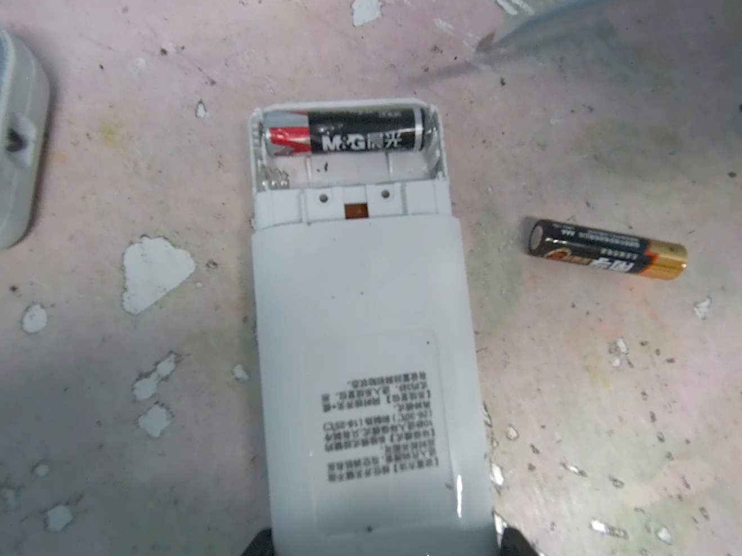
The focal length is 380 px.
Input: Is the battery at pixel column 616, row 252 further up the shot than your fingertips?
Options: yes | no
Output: yes
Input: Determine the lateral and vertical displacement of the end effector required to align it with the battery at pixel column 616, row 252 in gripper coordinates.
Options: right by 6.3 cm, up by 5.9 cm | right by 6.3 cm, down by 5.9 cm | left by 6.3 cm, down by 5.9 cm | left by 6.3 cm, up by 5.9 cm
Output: right by 6.3 cm, up by 5.9 cm
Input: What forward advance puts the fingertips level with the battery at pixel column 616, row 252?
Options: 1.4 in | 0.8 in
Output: 1.4 in
